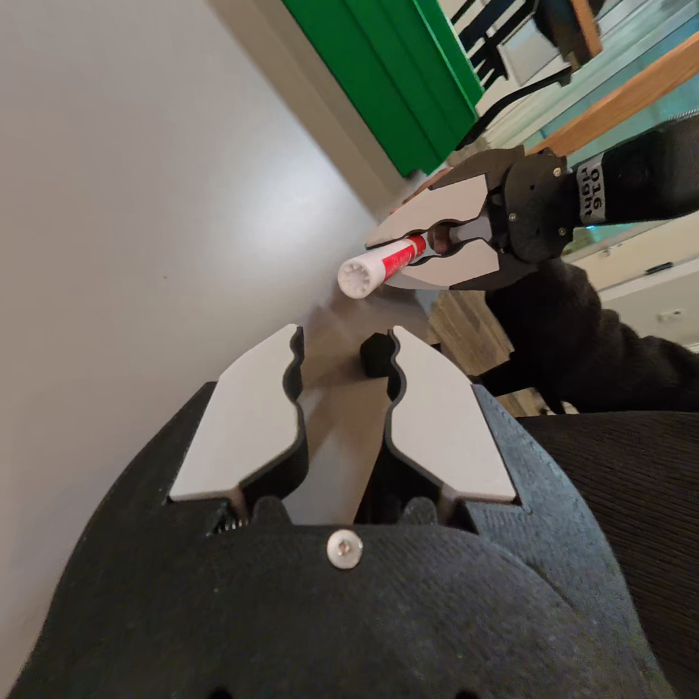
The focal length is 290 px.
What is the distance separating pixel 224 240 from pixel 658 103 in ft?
20.864

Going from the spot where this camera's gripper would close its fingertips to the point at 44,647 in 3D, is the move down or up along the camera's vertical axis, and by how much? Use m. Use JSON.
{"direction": "down", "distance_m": 0.053}

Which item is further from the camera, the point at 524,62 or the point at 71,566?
the point at 524,62

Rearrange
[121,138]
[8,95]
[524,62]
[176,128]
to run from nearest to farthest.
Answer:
[8,95] < [121,138] < [176,128] < [524,62]

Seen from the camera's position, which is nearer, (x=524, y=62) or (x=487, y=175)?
(x=487, y=175)

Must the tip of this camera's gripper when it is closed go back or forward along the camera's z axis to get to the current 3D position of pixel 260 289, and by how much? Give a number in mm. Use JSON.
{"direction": "forward", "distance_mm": 38}

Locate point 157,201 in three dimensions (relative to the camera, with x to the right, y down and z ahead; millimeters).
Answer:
(-101, -78, 155)

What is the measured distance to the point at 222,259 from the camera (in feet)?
0.560

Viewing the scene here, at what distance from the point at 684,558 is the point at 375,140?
472 mm

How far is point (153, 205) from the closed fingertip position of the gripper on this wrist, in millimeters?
120

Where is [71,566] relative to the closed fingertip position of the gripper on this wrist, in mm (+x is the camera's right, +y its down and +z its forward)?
(-47, 47, -93)

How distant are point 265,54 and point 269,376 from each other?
1.073 feet

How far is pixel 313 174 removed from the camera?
257 millimetres

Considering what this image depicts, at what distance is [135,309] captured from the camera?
0.132m

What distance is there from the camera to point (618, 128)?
414.6 cm

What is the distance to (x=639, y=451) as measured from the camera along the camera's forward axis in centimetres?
22.5

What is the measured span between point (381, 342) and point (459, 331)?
6.694ft

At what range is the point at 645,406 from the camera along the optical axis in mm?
316

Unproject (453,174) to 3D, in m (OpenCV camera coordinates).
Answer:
(0.071, -0.119, 0.200)

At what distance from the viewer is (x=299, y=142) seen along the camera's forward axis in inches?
10.21

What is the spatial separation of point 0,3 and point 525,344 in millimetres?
487

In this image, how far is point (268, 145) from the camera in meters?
0.228

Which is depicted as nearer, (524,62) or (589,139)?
(589,139)

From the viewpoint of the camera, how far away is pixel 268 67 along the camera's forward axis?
261mm

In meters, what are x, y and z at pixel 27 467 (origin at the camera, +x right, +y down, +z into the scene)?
(-0.106, 0.039, 0.097)

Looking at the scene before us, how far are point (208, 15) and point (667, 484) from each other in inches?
18.79

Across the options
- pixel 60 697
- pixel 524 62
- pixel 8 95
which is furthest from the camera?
pixel 524 62
